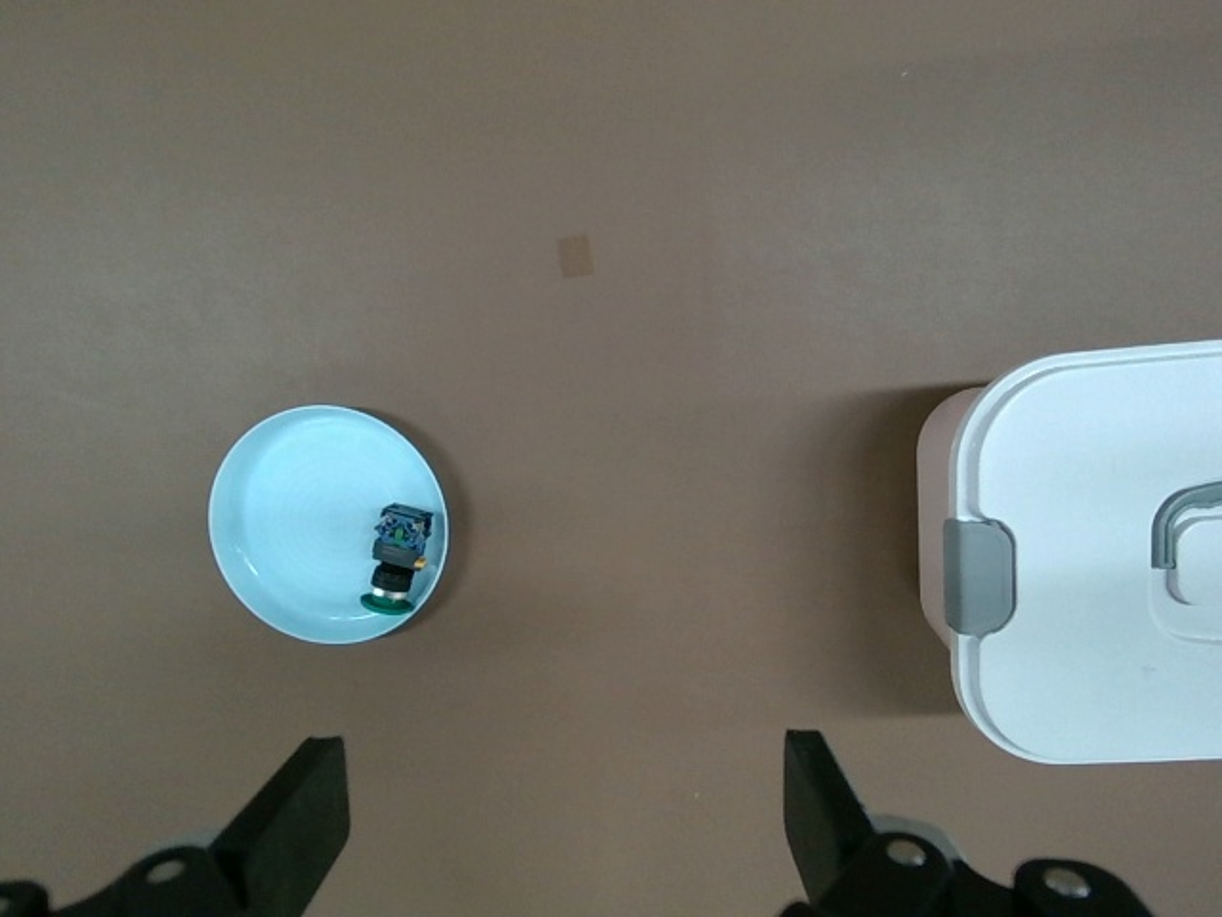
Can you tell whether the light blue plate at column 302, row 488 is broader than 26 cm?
no

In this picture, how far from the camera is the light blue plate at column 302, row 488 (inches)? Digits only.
22.5

